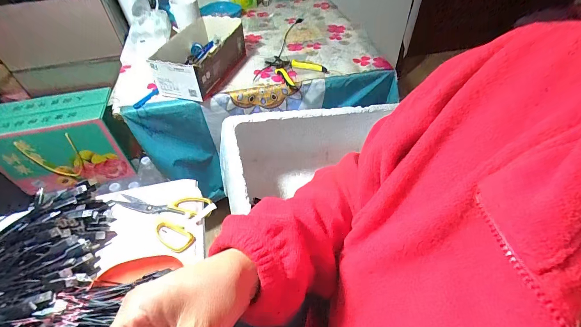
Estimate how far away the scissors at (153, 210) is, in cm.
50.5
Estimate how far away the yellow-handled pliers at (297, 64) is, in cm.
77.6
